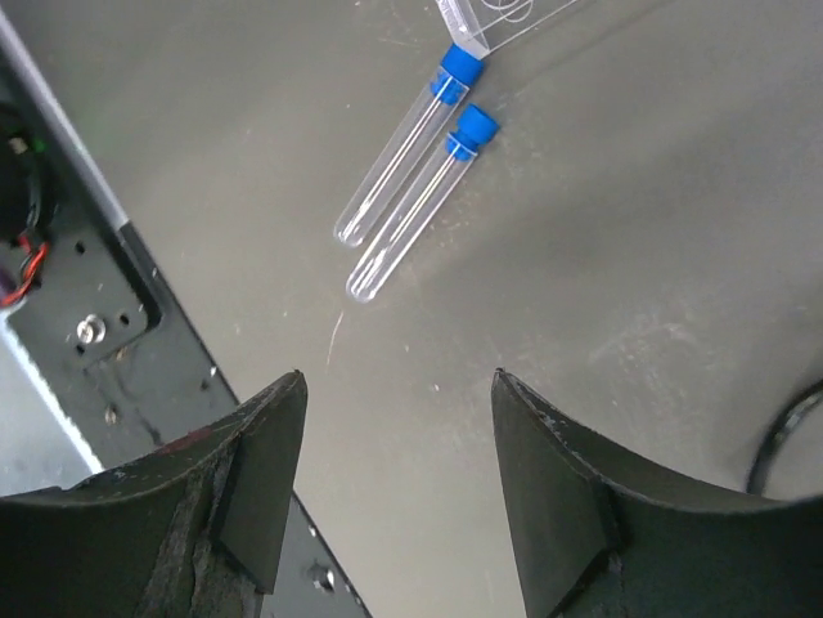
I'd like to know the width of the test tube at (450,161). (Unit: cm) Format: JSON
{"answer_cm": 1.3}

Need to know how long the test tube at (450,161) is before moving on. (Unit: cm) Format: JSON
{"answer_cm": 9.1}

